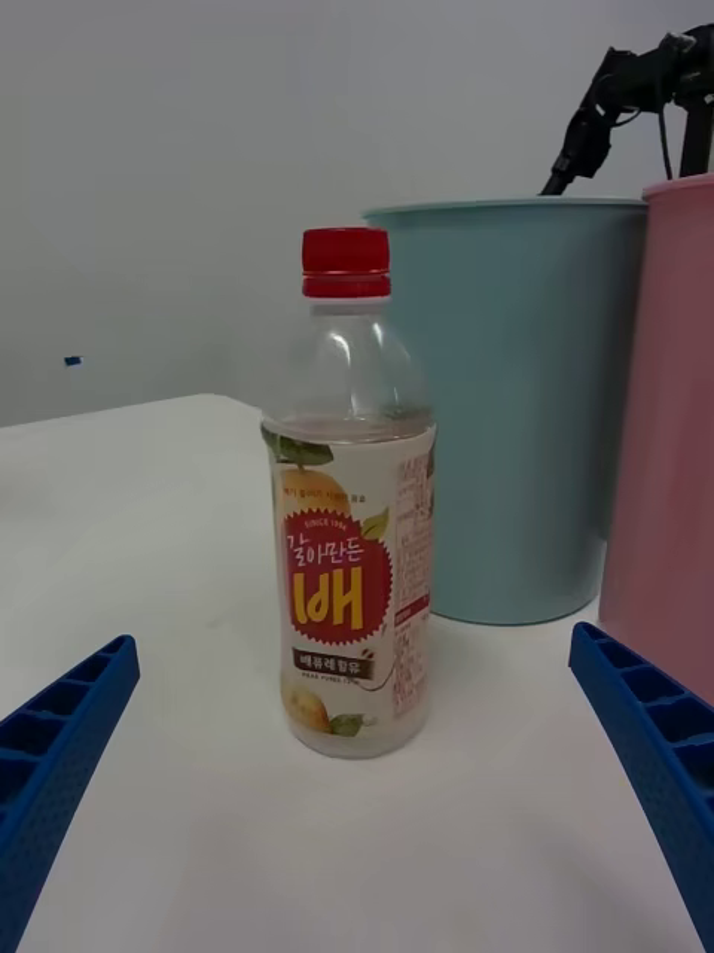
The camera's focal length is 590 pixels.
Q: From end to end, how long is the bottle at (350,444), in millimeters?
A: 206
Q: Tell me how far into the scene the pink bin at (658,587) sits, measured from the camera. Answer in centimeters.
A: 23.0
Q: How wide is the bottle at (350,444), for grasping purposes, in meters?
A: 0.060
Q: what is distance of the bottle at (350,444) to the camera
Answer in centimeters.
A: 19.6
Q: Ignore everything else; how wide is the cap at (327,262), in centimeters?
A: 2.9
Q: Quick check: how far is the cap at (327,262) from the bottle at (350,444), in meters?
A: 0.061
